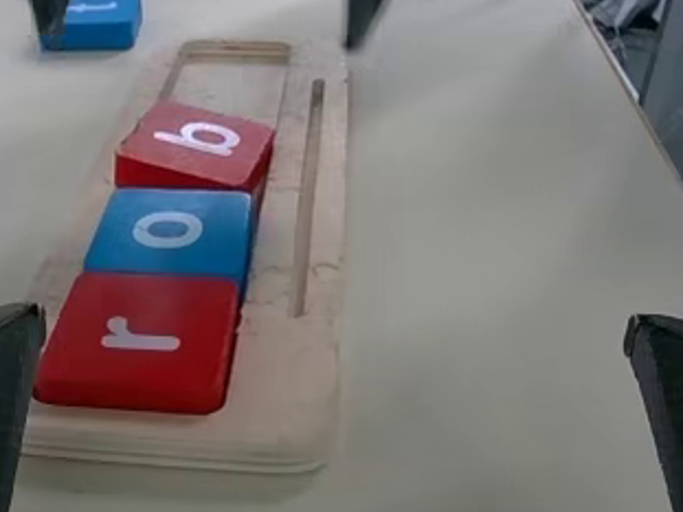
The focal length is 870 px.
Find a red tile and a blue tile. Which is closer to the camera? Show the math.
Red tile: pixel (141, 341), depth: about 13.9 cm
Blue tile: pixel (152, 231), depth: about 16.4 cm
Depths: 13.9 < 16.4
Answer: red tile
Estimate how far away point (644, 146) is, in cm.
22.1
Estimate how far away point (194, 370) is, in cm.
13.4
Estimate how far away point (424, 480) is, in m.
0.132
